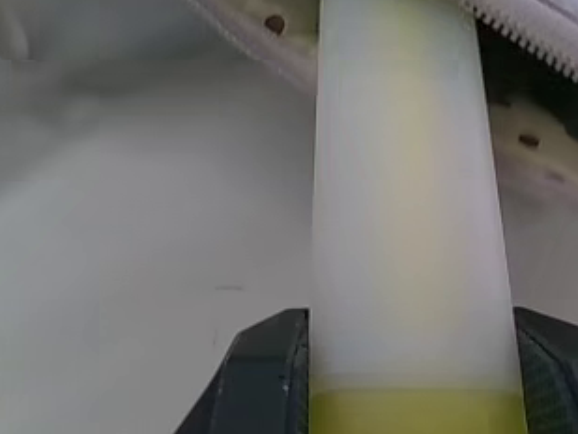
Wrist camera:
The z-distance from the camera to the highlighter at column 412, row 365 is 0.08 m.
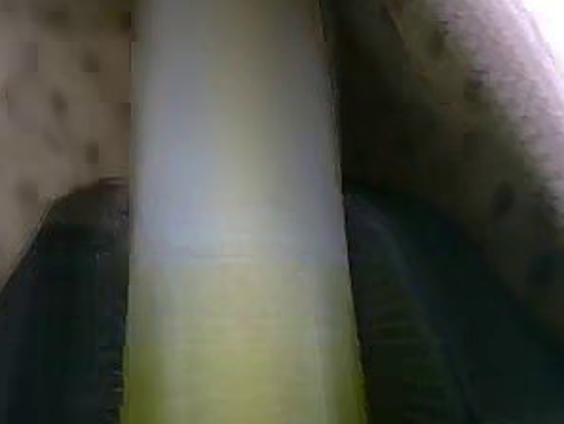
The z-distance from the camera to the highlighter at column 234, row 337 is 0.07 m.
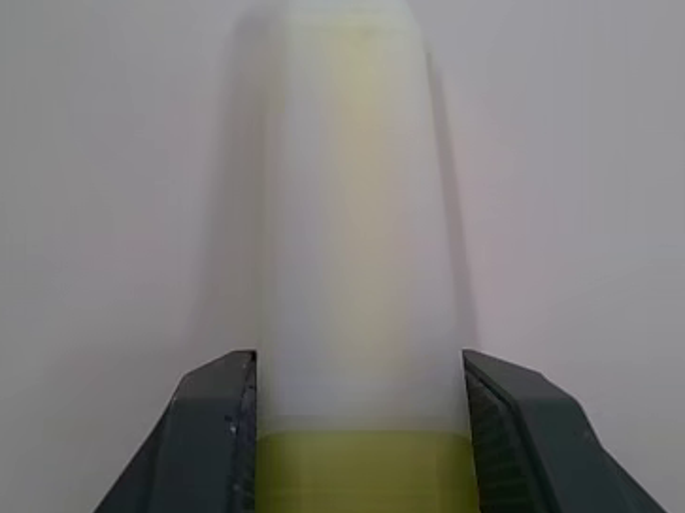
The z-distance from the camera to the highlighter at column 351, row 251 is 0.10 m.
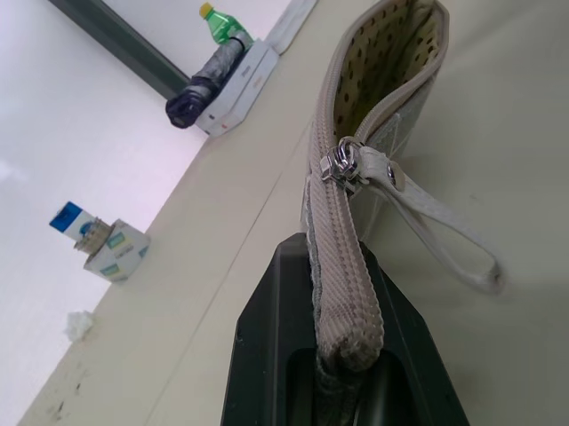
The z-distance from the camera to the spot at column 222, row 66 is 0.60 m.
